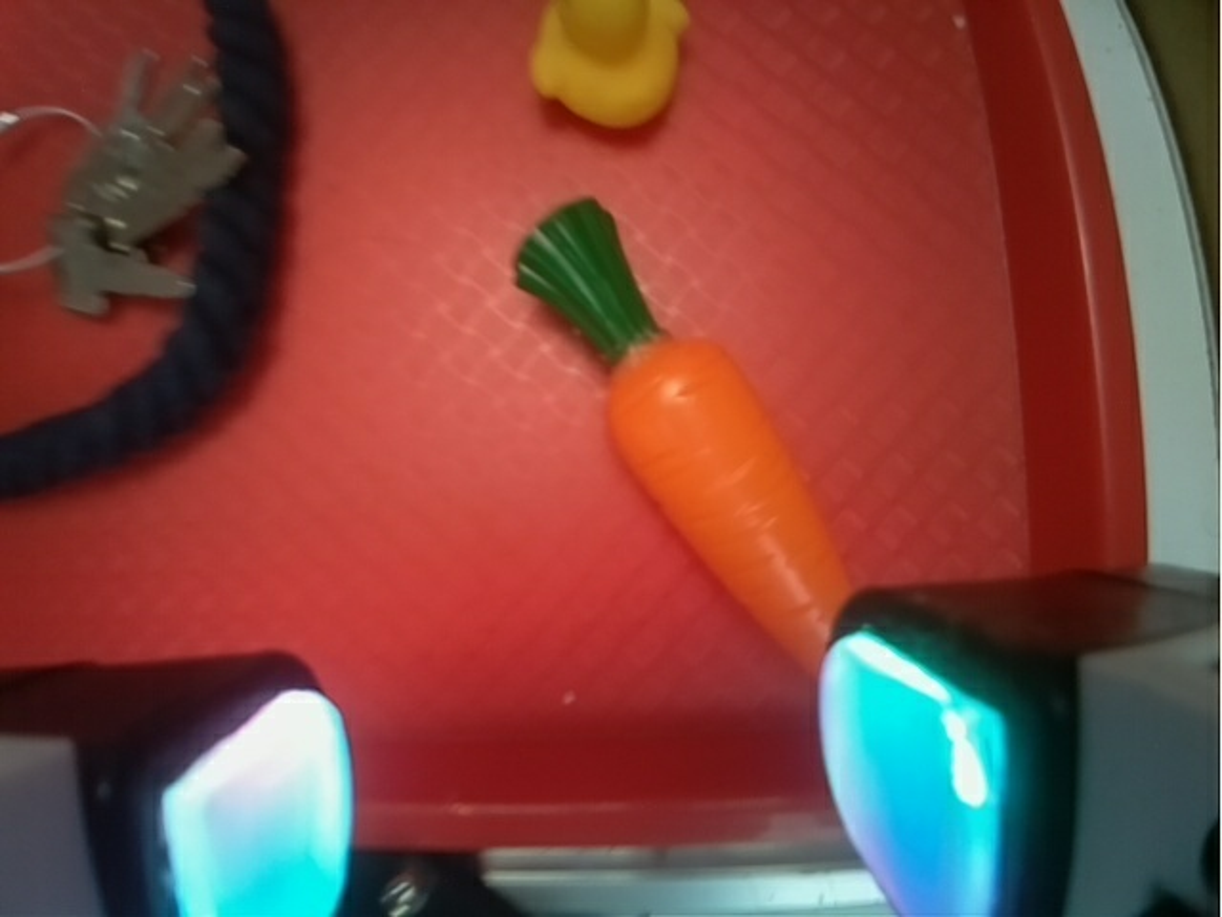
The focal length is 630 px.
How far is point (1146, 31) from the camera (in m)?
0.140
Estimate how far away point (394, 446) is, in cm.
15.0
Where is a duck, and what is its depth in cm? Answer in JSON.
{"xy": [611, 56], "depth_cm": 13.1}
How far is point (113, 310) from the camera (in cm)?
15.3
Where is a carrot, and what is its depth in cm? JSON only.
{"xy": [716, 478], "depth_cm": 13.4}
